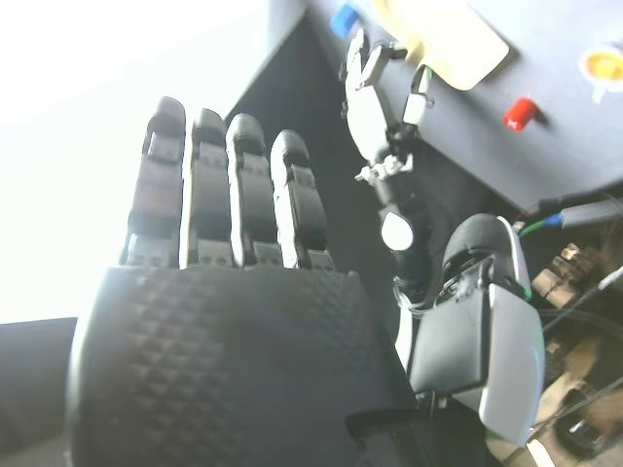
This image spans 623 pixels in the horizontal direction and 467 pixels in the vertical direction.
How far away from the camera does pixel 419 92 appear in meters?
0.458

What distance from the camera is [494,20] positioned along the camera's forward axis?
32.3cm

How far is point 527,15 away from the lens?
0.954 feet

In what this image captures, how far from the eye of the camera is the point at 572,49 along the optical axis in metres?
0.290

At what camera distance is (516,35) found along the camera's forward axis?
32.0cm

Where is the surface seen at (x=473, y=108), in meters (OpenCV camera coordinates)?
(0.265, -0.236, 0.502)

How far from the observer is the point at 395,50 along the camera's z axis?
1.440ft

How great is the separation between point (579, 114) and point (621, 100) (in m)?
0.057

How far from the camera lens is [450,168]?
0.757 metres

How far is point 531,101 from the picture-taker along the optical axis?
39.2 cm

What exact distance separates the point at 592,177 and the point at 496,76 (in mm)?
222

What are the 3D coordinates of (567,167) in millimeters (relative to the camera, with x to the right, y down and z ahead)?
(401, -131, 470)

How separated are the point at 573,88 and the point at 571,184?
23.1 cm

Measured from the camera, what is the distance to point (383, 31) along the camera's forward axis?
0.453 metres

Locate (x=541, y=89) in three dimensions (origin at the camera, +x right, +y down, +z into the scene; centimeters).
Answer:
(28.2, -19.9, 36.6)
